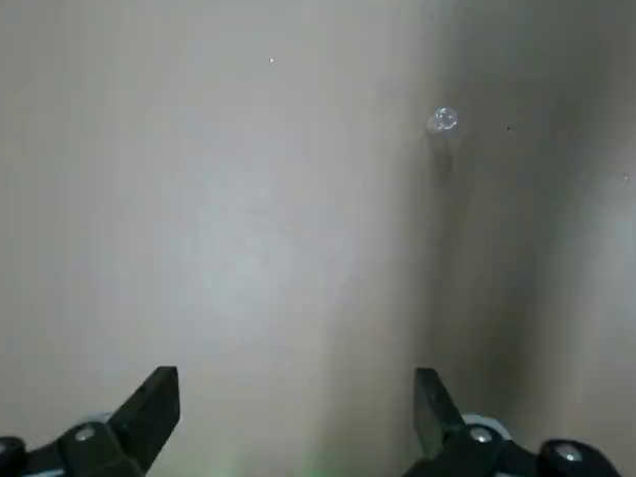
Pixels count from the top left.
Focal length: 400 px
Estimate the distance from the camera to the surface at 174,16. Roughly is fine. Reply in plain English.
The estimated depth of the surface at 174,16 from the camera is 0.54 m.

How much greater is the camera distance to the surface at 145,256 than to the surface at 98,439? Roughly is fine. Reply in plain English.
From the camera, the surface at 145,256 is more distant than the surface at 98,439 by 0.52 m.

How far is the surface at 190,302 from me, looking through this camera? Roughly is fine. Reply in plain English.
By my estimate, the surface at 190,302 is 0.62 m from the camera.

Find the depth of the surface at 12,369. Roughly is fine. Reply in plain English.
The distance between the lens and the surface at 12,369 is 0.67 m.

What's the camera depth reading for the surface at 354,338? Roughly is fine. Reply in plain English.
The surface at 354,338 is at a depth of 0.62 m.

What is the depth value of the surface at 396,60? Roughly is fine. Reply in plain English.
The surface at 396,60 lies at roughly 0.53 m from the camera.

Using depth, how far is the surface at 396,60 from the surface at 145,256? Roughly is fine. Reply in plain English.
The distance from the surface at 396,60 to the surface at 145,256 is 0.46 m.

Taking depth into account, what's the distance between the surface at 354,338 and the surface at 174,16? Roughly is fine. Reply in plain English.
Taking depth into account, the surface at 354,338 and the surface at 174,16 are 0.52 m apart.

